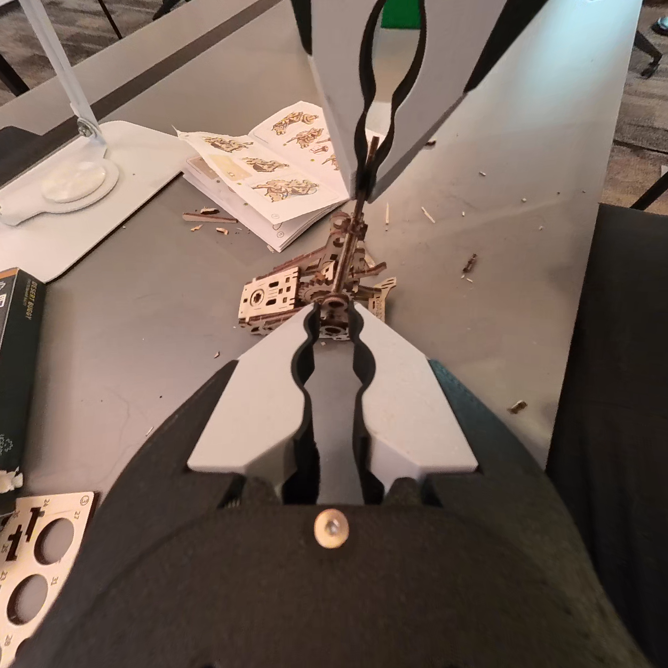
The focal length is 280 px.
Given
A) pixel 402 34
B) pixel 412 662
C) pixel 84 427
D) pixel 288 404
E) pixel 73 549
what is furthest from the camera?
pixel 402 34

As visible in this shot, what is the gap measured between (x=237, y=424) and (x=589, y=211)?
32.2 centimetres

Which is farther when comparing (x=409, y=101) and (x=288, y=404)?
(x=409, y=101)

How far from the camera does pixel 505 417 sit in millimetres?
170

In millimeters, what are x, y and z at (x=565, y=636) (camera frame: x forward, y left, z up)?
(38, -32, -41)

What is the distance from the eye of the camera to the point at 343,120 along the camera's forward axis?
0.390ft

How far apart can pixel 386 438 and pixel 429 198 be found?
256mm

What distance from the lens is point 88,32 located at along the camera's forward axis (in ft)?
7.952

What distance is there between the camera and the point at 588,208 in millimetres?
241

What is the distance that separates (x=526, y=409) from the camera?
171 mm

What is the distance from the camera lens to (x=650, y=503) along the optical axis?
0.476 feet

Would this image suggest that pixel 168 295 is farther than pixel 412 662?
Yes

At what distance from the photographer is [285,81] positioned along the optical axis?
380 mm

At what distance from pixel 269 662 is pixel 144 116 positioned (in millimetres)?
520

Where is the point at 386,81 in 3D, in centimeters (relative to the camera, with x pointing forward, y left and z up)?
(36.1, -6.7, 32.6)

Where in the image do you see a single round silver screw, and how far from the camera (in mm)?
(331, 528), 52 mm

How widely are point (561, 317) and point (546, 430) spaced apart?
0.084m

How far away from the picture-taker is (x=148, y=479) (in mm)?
60
